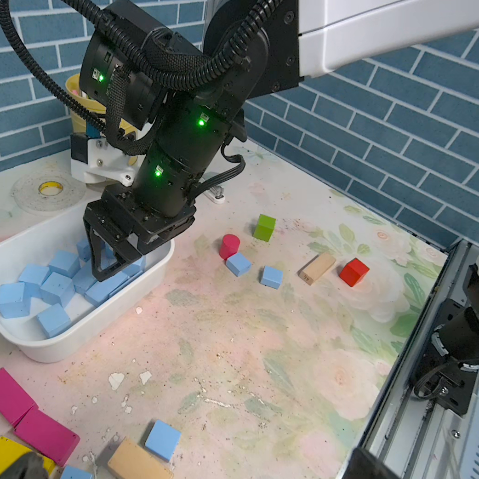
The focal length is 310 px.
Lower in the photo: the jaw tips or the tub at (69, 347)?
The jaw tips.
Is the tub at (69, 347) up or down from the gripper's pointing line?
Down.
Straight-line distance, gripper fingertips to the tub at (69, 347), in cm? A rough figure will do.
30 centimetres.
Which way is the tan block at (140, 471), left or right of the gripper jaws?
Left.
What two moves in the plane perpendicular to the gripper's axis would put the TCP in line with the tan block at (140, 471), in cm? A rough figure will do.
5 centimetres to the left, then 20 centimetres down.
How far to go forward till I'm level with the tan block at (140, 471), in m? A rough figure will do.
0.12 metres.
